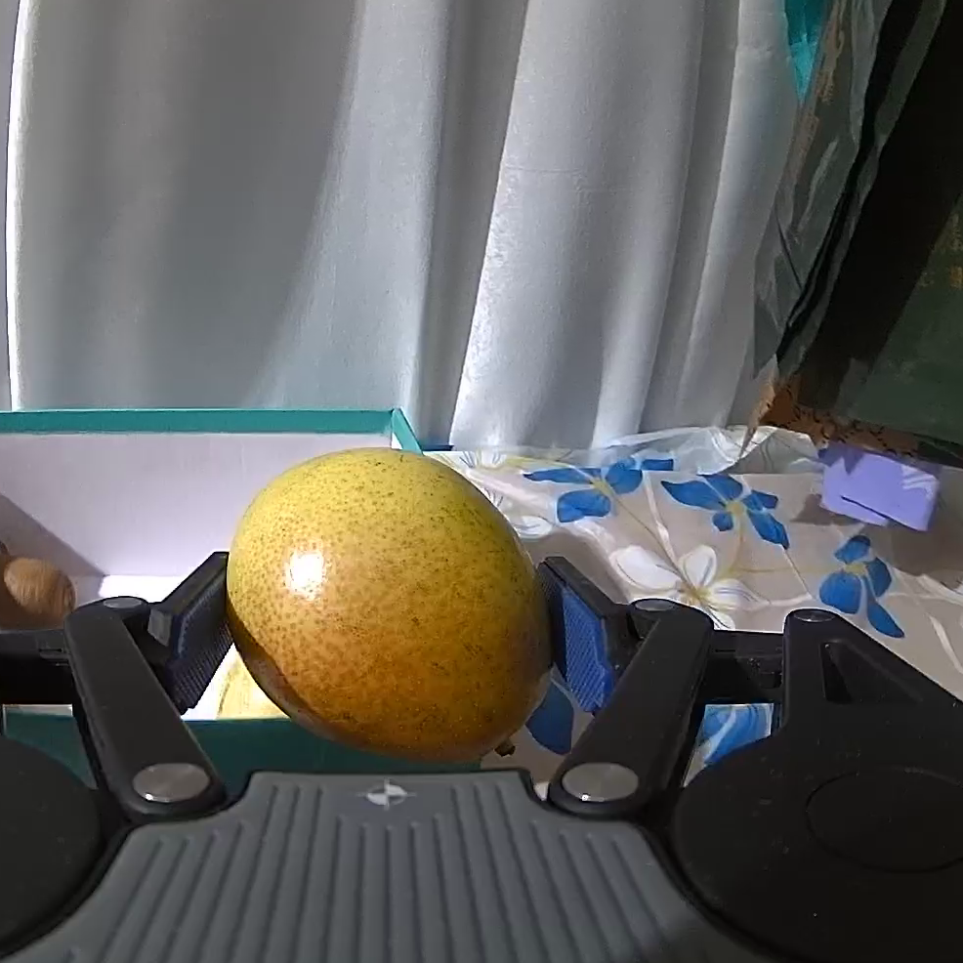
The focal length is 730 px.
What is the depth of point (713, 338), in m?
0.55
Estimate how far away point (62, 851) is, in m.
0.04
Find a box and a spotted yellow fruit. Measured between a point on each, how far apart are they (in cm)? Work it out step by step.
Box: pixel (123, 498), depth ≈ 38.1 cm
Spotted yellow fruit: pixel (389, 617), depth ≈ 10.3 cm
Gap across the image ≈ 14.6 cm
Depth gap = 38.1 − 10.3 = 27.8 cm
Distance = √(gap across the image² + depth gap²) = √(14.6² + 27.8²) = 31.4 cm
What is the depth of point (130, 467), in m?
0.38
